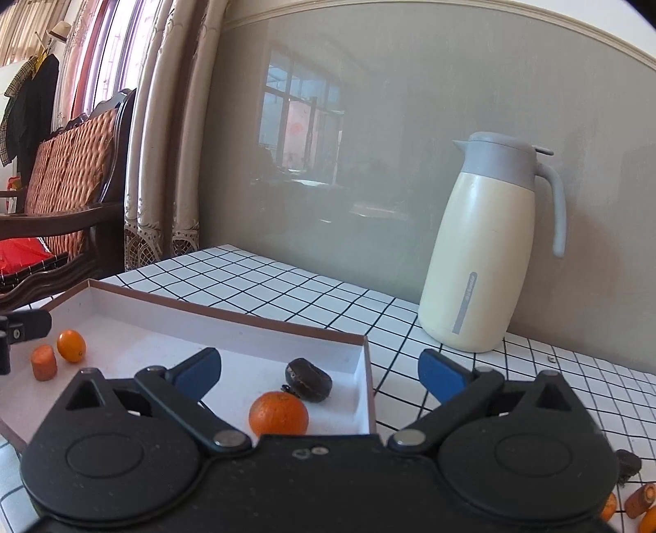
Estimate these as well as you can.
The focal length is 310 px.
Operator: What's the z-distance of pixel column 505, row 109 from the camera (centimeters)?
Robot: 36.5
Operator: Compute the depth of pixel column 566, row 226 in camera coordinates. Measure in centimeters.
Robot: 28.5
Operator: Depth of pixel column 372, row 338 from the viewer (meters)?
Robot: 0.376
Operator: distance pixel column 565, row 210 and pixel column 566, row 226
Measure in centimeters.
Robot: 2.0
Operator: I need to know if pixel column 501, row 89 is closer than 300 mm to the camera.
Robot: No
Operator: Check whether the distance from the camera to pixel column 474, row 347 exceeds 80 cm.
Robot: No
